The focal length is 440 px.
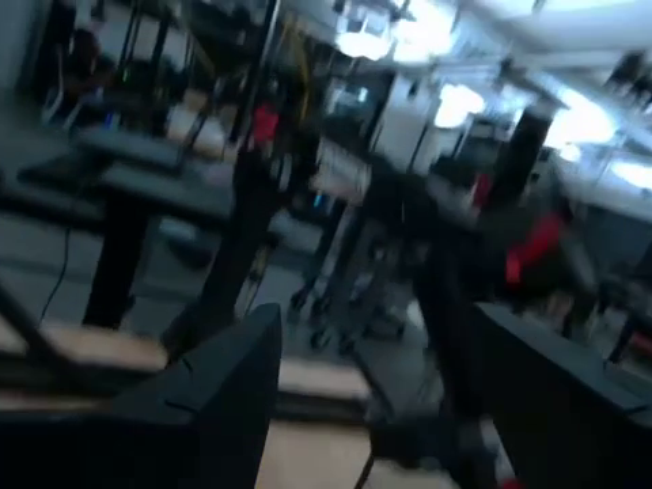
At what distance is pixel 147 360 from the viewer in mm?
745

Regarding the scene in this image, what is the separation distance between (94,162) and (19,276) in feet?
5.00

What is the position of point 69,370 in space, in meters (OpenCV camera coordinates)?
(-0.349, 0.171, 0.604)

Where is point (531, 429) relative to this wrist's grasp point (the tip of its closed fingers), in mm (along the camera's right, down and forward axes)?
(24, 14, -31)

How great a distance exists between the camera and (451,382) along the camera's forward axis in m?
0.33

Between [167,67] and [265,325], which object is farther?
[167,67]

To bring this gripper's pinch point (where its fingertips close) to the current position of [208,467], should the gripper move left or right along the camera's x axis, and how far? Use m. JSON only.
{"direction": "left", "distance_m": 0.029}

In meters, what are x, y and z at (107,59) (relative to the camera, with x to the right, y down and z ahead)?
(-2.020, -1.719, 4.118)

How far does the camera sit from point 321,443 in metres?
0.72

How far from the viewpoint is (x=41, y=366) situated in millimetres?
635

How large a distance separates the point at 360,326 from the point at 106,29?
3597 mm

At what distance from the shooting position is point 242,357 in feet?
0.25

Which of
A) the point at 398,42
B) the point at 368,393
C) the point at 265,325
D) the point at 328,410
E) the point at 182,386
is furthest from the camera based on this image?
the point at 398,42

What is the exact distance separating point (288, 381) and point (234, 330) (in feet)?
2.61

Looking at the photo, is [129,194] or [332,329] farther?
[332,329]

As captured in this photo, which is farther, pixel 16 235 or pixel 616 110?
pixel 616 110

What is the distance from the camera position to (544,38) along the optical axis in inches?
176.90

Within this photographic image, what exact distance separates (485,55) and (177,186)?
4630 millimetres

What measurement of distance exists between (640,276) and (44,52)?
5.14 metres

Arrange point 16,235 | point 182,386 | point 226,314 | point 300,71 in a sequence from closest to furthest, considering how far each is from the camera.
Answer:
point 182,386 < point 226,314 < point 300,71 < point 16,235

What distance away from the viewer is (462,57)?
478.2cm

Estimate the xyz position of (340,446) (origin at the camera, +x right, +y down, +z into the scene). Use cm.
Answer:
(2.4, 33.5, 73.0)

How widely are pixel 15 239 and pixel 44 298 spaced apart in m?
0.65

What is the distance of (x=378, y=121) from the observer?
203.65 inches

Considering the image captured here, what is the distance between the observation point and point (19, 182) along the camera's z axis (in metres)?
0.95

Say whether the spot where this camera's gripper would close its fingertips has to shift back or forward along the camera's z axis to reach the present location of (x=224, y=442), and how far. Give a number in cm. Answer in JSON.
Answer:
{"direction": "back", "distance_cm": 4.0}

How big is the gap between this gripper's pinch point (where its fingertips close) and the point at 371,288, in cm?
272.0
